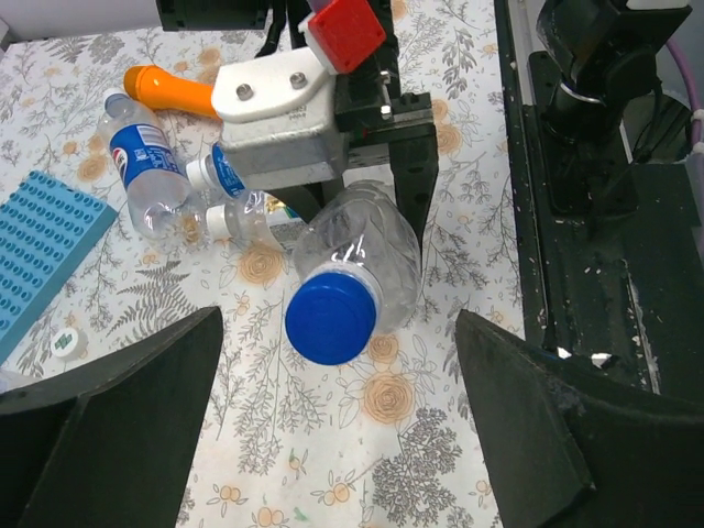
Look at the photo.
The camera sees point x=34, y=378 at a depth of 40.2 cm.
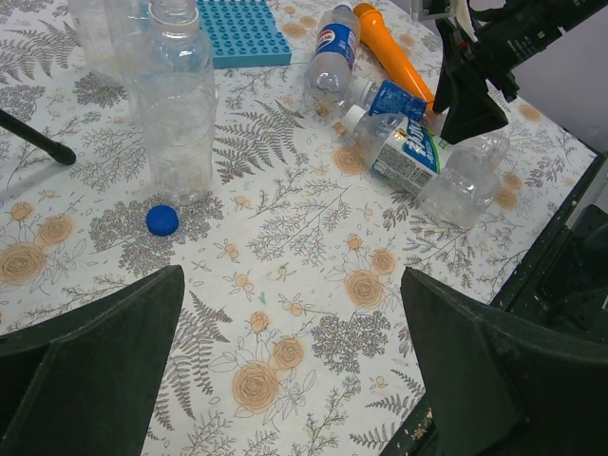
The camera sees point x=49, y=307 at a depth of 31.8 cm.
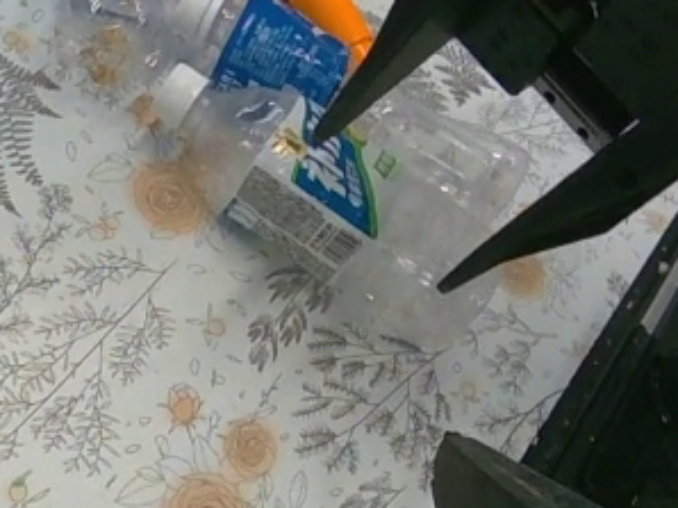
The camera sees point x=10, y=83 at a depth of 46.4 cm.
